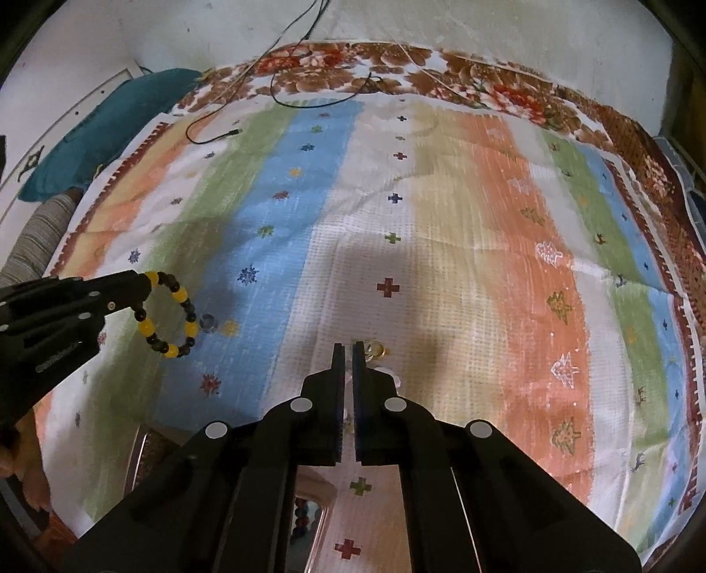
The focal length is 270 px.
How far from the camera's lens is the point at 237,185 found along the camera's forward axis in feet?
1.110

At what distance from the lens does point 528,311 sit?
8.84 inches

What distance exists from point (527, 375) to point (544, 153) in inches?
17.12

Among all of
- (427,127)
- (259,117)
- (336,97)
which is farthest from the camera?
(336,97)

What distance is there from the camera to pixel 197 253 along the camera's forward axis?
27.9cm

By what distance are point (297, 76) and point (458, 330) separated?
2.368 ft

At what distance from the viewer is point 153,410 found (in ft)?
0.612

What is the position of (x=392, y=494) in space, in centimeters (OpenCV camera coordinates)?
(2.9, 15.3, 15.7)

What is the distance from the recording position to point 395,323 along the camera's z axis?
0.742 ft

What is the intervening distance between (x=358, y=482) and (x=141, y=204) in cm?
49.8

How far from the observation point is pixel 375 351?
0.708 ft

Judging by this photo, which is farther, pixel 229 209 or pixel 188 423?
pixel 229 209

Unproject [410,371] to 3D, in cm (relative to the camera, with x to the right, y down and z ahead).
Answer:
(4.6, 6.6, 20.5)

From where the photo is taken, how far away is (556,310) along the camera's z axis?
0.729ft

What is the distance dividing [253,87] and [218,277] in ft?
1.988

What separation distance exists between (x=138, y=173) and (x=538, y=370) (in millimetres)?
731

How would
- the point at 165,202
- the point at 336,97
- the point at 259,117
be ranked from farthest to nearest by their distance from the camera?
the point at 336,97 > the point at 259,117 > the point at 165,202

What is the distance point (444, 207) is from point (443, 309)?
0.129 meters

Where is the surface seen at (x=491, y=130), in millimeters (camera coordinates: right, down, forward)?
(265, -300, 404)

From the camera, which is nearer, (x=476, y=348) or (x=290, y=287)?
(x=476, y=348)

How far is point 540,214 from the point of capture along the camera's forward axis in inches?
11.57

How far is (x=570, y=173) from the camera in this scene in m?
0.350
